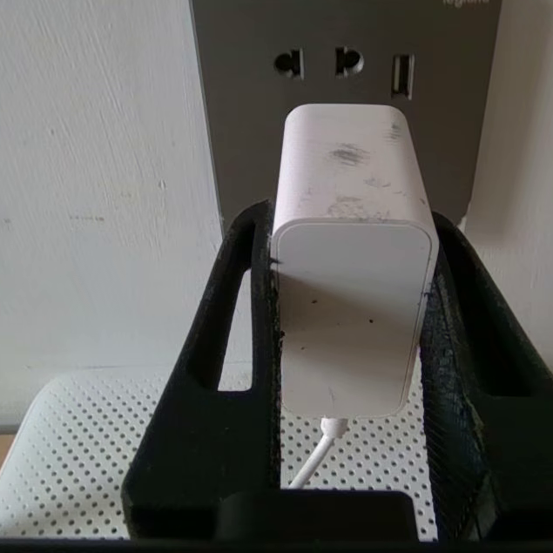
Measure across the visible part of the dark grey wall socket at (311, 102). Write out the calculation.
True size ~ 8.1 cm
Endpoints: (206, 107), (486, 95)
Size in the image = sqrt((486 - 206)**2 + (107 - 95)**2) = 280 px
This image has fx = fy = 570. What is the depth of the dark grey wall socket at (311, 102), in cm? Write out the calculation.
Distance from the camera = focal length * true size / size in the image = 570 * 8.1 / 280 = 16.5 cm
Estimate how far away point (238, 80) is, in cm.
15.8
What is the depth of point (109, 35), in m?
0.16
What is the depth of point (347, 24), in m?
0.15
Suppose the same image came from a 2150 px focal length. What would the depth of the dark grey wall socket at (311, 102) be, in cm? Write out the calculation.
Distance from the camera = focal length * true size / size in the image = 2150 * 8.1 / 280 = 62.2 cm
